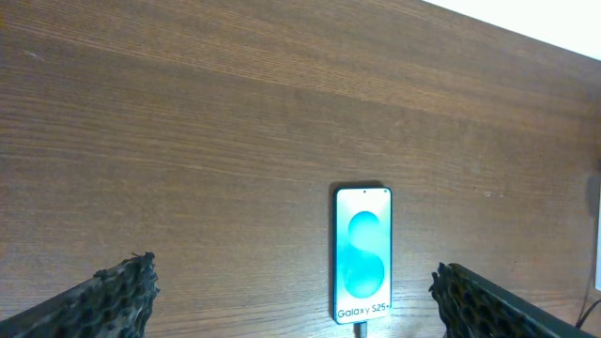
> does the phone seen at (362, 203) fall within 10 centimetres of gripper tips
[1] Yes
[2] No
[2]
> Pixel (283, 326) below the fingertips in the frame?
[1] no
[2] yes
[2]
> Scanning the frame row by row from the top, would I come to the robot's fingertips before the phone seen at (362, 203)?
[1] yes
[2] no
[2]
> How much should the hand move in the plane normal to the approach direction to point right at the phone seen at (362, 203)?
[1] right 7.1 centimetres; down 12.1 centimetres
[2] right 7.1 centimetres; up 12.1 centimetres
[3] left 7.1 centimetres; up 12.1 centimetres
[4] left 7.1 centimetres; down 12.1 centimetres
[1]
